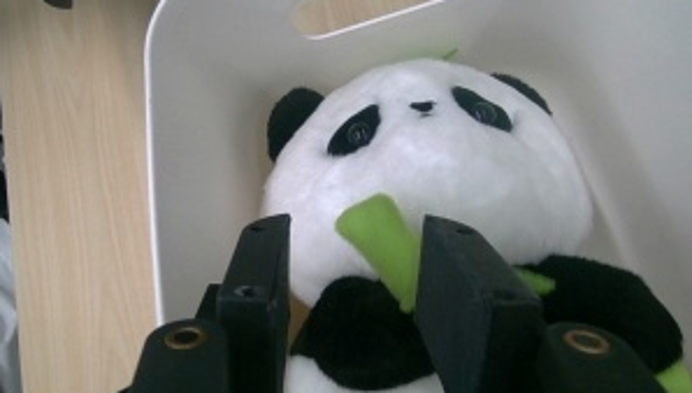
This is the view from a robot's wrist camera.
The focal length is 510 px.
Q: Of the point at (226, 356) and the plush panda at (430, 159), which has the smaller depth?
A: the point at (226, 356)
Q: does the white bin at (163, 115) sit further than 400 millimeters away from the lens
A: no
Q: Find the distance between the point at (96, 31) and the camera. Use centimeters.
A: 38.3 centimeters
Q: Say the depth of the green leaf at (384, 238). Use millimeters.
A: 155 millimeters
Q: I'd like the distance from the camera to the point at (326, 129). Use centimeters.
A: 21.0 centimeters
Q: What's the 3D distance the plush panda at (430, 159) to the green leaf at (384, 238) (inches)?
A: 1.4 inches
